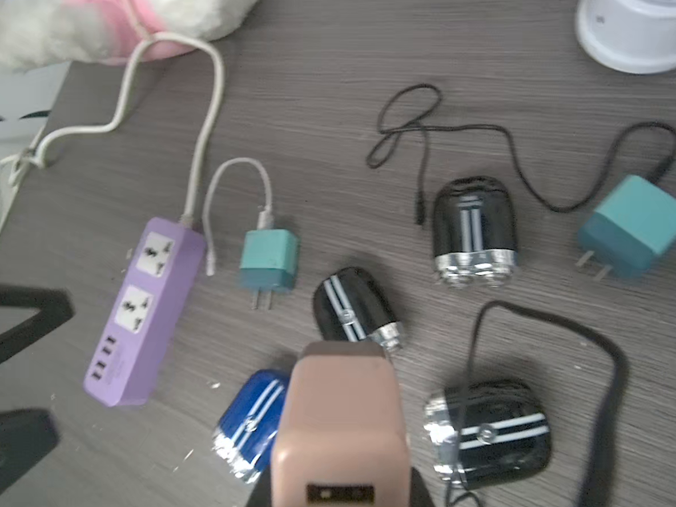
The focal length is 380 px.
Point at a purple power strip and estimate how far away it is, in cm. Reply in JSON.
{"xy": [165, 265], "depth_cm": 34.5}
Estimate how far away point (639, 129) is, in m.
0.26
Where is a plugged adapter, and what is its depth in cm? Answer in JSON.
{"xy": [640, 219], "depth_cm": 22.6}
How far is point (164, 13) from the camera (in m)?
0.36
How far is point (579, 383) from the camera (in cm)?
24.1
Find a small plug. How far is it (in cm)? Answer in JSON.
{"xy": [268, 265], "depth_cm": 31.0}
